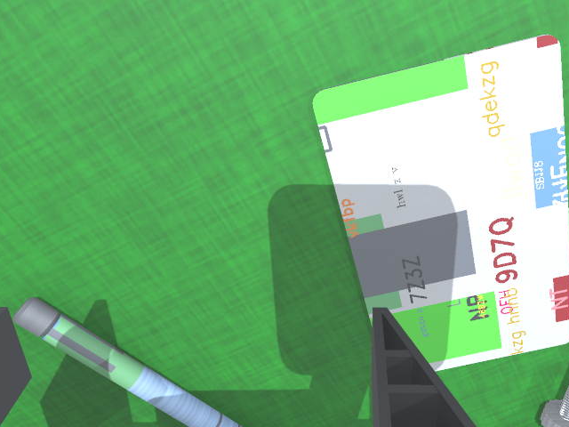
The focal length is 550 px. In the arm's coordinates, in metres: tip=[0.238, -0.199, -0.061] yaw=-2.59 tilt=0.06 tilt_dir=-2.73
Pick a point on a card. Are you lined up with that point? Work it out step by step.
Card: pixel (459, 198)
Where the gripper would land: (224, 241)
Offset right in the picture: about 0.057 m
Offset up in the picture: about 0.010 m
Picture right, in the arm's axes = (cos(yaw), sin(yaw)) = (cos(-2.59), sin(-2.59)) = (-0.852, -0.524)
Picture up, in the arm's axes = (-sin(yaw), cos(yaw)) = (0.524, -0.852)
Move = offset right * picture right + offset up * picture up = 0.057 * (-0.852, -0.524) + 0.010 * (0.524, -0.852) = (-0.043, -0.038) m
Target = tip + move = (0.238, -0.199) + (-0.043, -0.038) = (0.195, -0.237) m
Length of the move = sqrt((-0.043)^2 + (-0.038)^2) = 0.057 m
Lined up (within 0.02 m)? 0.057 >= 0.02, so no
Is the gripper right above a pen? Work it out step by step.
Pen: pixel (116, 366)
Where the gripper would land: (224, 241)
Offset right in the picture: about -0.030 m
Offset up in the picture: about -0.033 m
Picture right, in the arm's axes = (cos(yaw), sin(yaw)) = (cos(-2.59), sin(-2.59)) = (-0.852, -0.524)
Picture up, in the arm's axes = (-sin(yaw), cos(yaw)) = (0.524, -0.852)
Move = offset right * picture right + offset up * picture up = -0.030 * (-0.852, -0.524) + (-0.033) * (0.524, -0.852) = (0.008, 0.044) m
Target = tip + move = (0.238, -0.199) + (0.008, 0.044) = (0.246, -0.155) m
Length of the move = sqrt(0.008^2 + 0.044^2) = 0.045 m
Lined up (within 0.02 m)? 0.045 >= 0.02, so no
